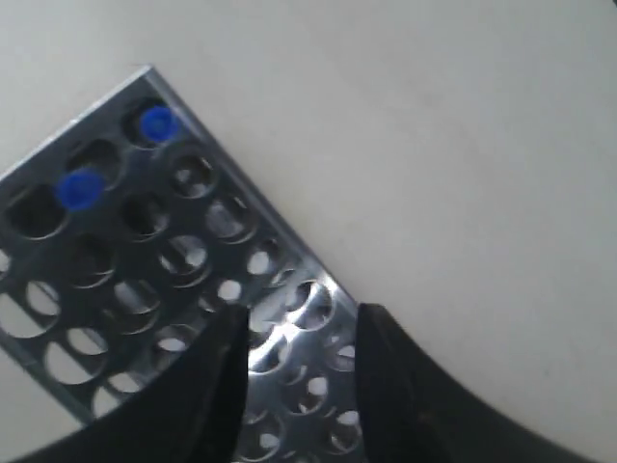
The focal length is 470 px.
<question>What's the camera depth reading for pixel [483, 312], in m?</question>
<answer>Around 0.327 m.</answer>
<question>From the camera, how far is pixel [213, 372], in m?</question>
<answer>Around 0.083 m.</answer>
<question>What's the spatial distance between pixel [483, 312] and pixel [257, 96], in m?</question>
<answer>Around 0.208 m.</answer>
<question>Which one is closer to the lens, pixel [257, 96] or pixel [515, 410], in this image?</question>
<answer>Pixel [257, 96].</answer>
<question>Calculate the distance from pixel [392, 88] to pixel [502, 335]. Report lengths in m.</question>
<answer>Around 0.185 m.</answer>
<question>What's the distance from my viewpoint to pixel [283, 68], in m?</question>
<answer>Around 0.291 m.</answer>
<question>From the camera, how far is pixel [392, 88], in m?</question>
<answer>Around 0.310 m.</answer>
